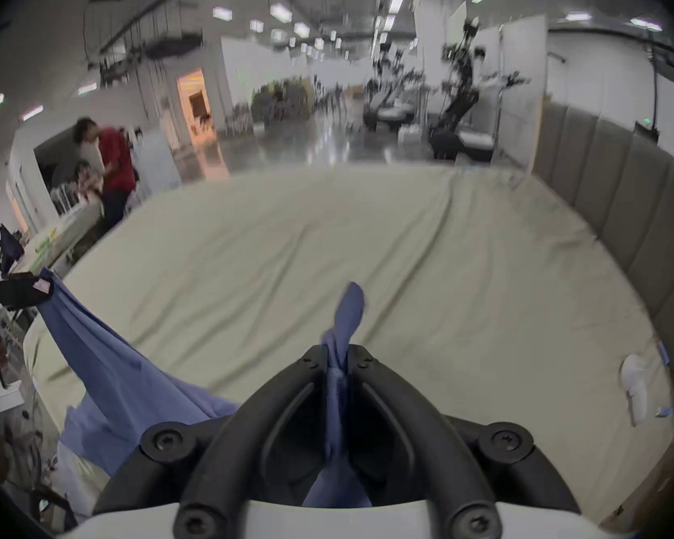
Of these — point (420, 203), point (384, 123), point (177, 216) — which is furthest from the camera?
point (384, 123)

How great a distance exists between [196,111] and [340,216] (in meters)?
7.950

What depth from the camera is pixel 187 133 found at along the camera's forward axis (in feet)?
18.176

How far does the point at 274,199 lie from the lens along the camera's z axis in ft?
2.299

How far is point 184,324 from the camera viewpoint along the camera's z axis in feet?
1.187

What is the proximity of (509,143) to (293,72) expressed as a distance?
6187 millimetres

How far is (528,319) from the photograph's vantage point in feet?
0.965

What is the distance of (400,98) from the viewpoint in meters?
3.223

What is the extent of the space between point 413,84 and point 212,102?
19.392ft

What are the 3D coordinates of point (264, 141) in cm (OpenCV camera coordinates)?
(-152.3, -265.5, 419.9)

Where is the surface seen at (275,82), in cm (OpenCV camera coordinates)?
(-182.8, -544.9, 513.9)

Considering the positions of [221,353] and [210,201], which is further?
[210,201]

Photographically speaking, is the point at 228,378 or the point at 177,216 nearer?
the point at 228,378

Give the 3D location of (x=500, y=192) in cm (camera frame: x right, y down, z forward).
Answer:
(53.6, -24.2, 60.6)

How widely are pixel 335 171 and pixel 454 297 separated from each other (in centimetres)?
66.5

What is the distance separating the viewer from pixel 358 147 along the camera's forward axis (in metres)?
2.944

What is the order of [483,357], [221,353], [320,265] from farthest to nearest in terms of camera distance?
[320,265]
[221,353]
[483,357]

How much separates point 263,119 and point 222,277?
23.039 feet

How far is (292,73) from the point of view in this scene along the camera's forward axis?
16.552ft

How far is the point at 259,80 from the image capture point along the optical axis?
5171mm

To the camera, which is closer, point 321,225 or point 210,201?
point 321,225

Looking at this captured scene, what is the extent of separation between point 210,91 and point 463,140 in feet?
23.332

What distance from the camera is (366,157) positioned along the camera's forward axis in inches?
100.31
